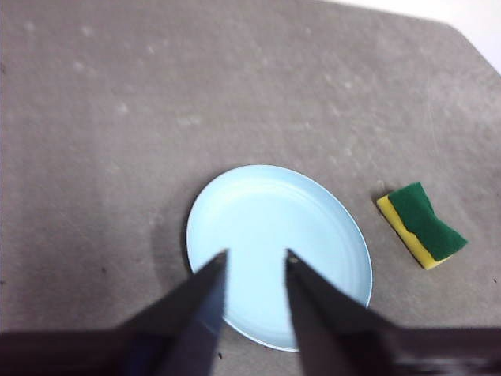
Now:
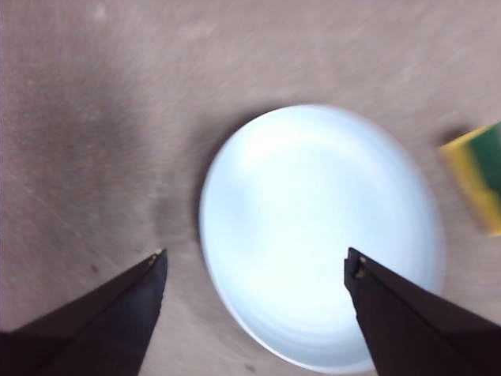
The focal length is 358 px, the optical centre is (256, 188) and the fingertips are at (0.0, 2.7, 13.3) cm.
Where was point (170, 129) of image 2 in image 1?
[167, 181]
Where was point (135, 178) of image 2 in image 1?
[139, 211]
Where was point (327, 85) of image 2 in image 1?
[286, 157]
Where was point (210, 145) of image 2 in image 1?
[195, 191]
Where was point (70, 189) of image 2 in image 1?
[92, 216]
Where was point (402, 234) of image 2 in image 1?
[343, 257]
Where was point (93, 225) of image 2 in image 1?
[106, 240]
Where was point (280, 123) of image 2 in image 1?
[248, 175]
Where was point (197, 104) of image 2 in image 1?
[188, 166]
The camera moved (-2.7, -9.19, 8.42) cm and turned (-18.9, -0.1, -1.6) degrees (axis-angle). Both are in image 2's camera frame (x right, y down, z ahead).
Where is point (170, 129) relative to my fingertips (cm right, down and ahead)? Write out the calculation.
In image 1: (167, 181)
Lens distortion: small
With the camera's turn undone = (167, 181) rotated by (18.9, 0.1, 1.6) degrees = (164, 55)
Disparity in y = 55 - 129 = -74 px
Pixels from centre = 55 - 188 = -133 px
Depth = (focal length * move down - pixels from centre * move ahead) / disparity = (358 * (-9.19) - (-133) * 8.42) / (-74) = (-3290.02 - (-1119.86)) / (-74) = -2170.16 / (-74) = 29.3 cm
Right of the camera = (x - centre x) * depth / focal length = (170 - 256) * 29.3 / 358 = -7.0 cm
Down from the camera = (y - centre y) * depth / focal length = (129 - 188) * 29.3 / 358 = -4.8 cm
From the fingertips = (right, down, depth) - fingertips = (-7.0, -4.8, 29.3) - (0.0, 2.7, 13.3) = (-7.0, -7.5, 16.0) cm
Is that point where the fingertips would close? no
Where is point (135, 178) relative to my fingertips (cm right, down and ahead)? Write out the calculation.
In image 1: (139, 211)
Lens distortion: small
With the camera's turn undone = (139, 211) rotated by (18.9, 0.1, 1.6) degrees = (137, 87)
Disparity in y = 87 - 178 = -91 px
Pixels from centre = 87 - 188 = -101 px
Depth = (focal length * move down - pixels from centre * move ahead) / disparity = (358 * (-9.19) - (-101) * 8.42) / (-91) = (-3290.02 - (-850.42)) / (-91) = -2439.6 / (-91) = 26.8 cm
Right of the camera = (x - centre x) * depth / focal length = (135 - 256) * 26.8 / 358 = -9.1 cm
Down from the camera = (y - centre y) * depth / focal length = (178 - 188) * 26.8 / 358 = -0.7 cm
From the fingertips = (right, down, depth) - fingertips = (-9.1, -0.7, 26.8) - (0.0, 2.7, 13.3) = (-9.1, -3.4, 13.5) cm
Is that point where the fingertips would close? no
